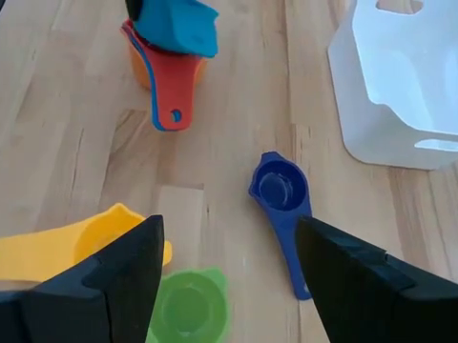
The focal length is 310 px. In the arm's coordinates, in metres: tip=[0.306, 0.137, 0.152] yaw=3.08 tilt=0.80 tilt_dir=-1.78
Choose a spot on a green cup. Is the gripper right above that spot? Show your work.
Green cup: pixel (191, 315)
Where the gripper would land: (191, 274)
Gap right in the image: about 0.002 m
Gap up in the image: about -0.030 m
Image right, in the arm's axes = (cos(yaw), sin(yaw)) = (cos(3.08), sin(3.08)) = (-0.998, 0.062)
Image up, in the arm's axes = (-sin(yaw), cos(yaw)) = (-0.062, -0.998)
Move = gap right * image right + gap up * image up = 0.002 * (-0.998, 0.062) + (-0.030) * (-0.062, -0.998) = (0.000, 0.030) m
New position = tip + move = (0.306, 0.137) + (0.000, 0.030) = (0.306, 0.167) m
Distance to move = sqrt(0.000^2 + 0.030^2) = 0.030 m
Lined up (within 0.02 m)? 0.030 >= 0.02, so no
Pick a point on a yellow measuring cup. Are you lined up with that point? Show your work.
Yellow measuring cup: pixel (30, 256)
Where the gripper would land: (191, 274)
Gap right in the image: about -0.120 m
Gap up in the image: about 0.010 m
Image right, in the arm's axes = (cos(yaw), sin(yaw)) = (cos(3.08), sin(3.08)) = (-0.998, 0.062)
Image up, in the arm's axes = (-sin(yaw), cos(yaw)) = (-0.062, -0.998)
Move = gap right * image right + gap up * image up = -0.120 * (-0.998, 0.062) + 0.010 * (-0.062, -0.998) = (0.119, -0.017) m
New position = tip + move = (0.306, 0.137) + (0.119, -0.017) = (0.425, 0.120) m
Distance to move = sqrt(0.119^2 + (-0.017)^2) = 0.120 m
Lined up (within 0.02 m)? 0.120 >= 0.02, so no
